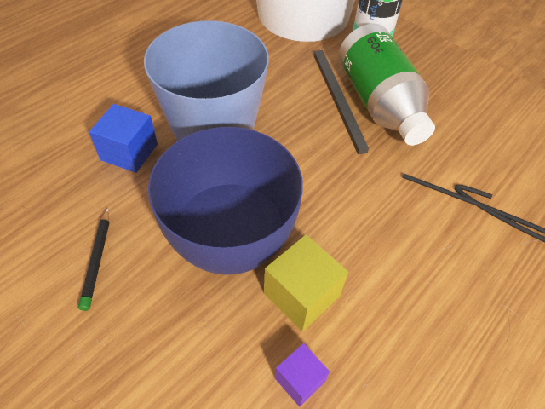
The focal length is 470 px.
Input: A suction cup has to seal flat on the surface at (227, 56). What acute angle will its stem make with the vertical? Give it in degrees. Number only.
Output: 81
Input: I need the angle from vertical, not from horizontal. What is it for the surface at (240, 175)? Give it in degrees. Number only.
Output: 20
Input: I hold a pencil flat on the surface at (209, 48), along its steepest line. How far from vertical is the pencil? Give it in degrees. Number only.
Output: 9
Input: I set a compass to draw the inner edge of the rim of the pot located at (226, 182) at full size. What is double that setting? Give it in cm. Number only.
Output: 11
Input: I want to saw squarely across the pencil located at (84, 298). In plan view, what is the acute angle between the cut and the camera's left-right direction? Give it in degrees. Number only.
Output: 3
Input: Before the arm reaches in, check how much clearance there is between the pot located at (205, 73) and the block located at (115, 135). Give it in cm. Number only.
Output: 1
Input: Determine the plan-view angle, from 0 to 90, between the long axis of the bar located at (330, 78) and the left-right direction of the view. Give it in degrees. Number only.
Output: 77
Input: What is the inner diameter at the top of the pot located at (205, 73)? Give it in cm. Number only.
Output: 10
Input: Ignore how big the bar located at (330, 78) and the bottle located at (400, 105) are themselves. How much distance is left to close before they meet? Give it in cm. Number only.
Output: 1
